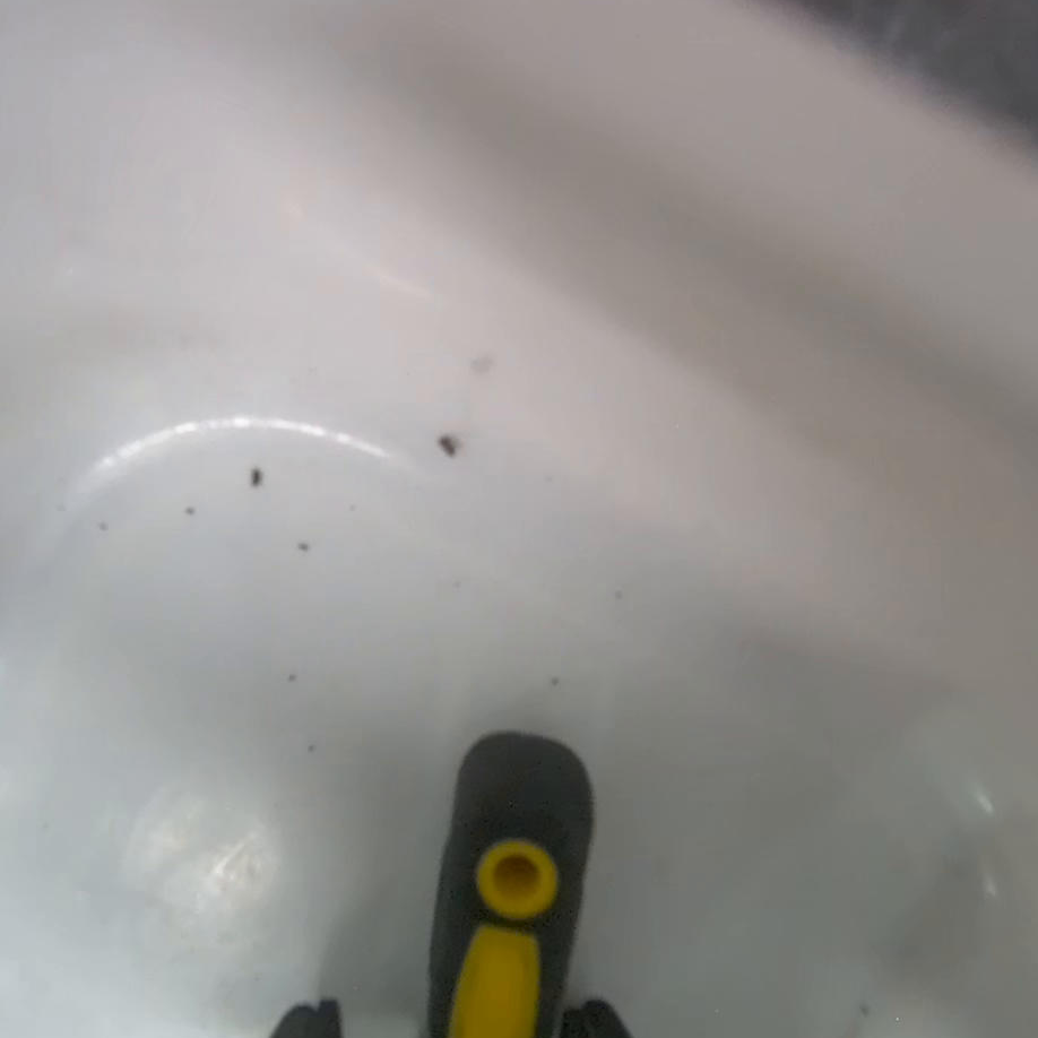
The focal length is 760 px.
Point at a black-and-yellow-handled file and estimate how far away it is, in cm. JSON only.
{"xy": [519, 829], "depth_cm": 8.3}
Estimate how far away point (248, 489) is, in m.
0.083
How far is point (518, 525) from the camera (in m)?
0.086
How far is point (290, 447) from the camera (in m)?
0.082
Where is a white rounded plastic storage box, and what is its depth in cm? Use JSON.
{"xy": [240, 504], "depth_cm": 8.4}
